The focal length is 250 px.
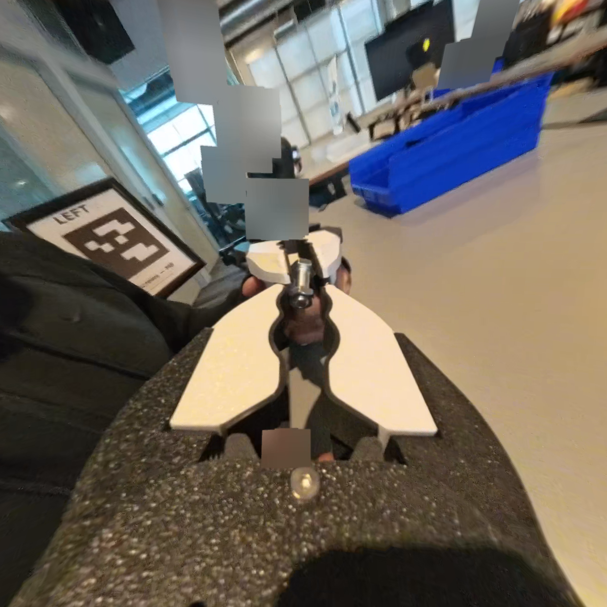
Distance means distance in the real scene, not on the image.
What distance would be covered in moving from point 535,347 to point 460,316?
0.192 feet

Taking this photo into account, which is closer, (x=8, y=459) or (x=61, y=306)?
(x=8, y=459)

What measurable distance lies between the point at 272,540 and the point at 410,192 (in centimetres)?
51.3

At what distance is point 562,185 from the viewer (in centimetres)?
33.1

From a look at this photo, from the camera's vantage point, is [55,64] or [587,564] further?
[55,64]

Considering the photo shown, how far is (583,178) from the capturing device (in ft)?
1.06

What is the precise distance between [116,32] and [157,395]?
15.967 ft

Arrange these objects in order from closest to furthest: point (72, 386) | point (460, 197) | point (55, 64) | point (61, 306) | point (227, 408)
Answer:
point (227, 408)
point (72, 386)
point (61, 306)
point (460, 197)
point (55, 64)

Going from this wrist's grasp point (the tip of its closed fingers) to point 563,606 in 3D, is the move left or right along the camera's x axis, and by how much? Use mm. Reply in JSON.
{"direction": "right", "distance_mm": 40}

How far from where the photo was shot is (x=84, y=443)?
151 mm

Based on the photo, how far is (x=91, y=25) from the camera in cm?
283.6

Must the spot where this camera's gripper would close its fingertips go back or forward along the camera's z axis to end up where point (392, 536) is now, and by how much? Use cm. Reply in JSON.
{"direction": "back", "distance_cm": 10.1}

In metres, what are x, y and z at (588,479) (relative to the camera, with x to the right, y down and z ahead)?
(0.140, 0.086, 0.125)

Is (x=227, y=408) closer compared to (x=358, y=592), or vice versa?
(x=358, y=592)

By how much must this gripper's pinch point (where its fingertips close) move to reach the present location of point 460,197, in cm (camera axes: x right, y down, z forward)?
(26.7, -17.0, 28.9)

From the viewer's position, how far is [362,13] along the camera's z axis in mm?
4807

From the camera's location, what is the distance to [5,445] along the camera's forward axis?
0.13m

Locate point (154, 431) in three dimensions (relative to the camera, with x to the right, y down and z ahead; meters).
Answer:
(-0.035, 0.030, 0.060)

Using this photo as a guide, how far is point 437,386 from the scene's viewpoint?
0.237 ft

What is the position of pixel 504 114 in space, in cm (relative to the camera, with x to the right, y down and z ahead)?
(32.1, -30.2, 40.7)

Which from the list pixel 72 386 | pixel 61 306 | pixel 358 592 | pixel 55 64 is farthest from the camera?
pixel 55 64

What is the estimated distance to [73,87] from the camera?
2.43 m

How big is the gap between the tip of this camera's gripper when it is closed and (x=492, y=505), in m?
0.11

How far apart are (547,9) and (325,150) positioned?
288.0 centimetres

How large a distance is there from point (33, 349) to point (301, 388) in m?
0.20

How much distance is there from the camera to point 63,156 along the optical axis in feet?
6.86
